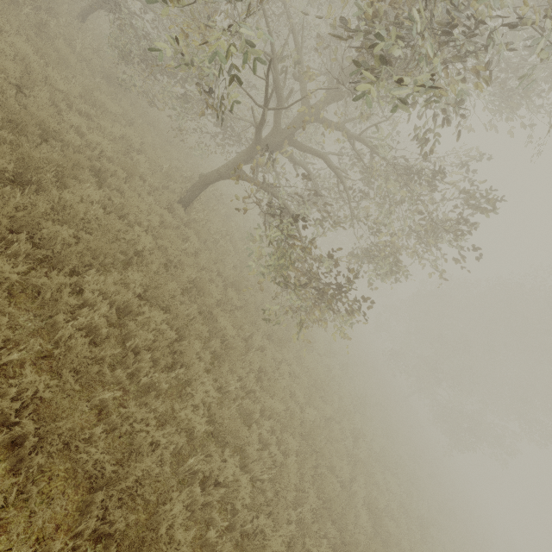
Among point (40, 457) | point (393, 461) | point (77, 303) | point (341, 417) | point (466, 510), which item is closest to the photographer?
point (40, 457)

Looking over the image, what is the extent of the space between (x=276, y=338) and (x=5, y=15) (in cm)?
1173

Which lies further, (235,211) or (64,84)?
(235,211)

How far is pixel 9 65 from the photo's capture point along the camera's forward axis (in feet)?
19.1

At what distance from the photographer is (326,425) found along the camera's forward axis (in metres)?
9.98

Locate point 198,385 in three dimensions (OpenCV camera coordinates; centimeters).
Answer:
(-154, 220, 551)

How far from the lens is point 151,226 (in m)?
7.26

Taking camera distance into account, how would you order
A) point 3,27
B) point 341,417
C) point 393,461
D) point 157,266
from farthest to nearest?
point 393,461 → point 341,417 → point 3,27 → point 157,266

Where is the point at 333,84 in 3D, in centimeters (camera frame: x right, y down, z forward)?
(183, -613, 882)

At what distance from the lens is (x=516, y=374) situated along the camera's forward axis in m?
24.6

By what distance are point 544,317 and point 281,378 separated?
28236 mm

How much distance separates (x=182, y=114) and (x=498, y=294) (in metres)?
31.1

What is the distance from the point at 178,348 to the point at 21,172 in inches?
165

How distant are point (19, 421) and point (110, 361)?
4.93 ft

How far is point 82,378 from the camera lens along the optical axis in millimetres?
3869

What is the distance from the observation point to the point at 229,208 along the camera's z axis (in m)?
14.2

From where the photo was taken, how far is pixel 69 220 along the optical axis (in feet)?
16.5

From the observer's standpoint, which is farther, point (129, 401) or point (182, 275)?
point (182, 275)

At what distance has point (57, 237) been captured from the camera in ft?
15.2

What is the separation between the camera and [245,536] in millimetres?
4820

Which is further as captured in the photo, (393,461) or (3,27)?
(393,461)

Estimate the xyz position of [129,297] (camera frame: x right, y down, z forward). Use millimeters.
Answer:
(-2756, 398, 5203)
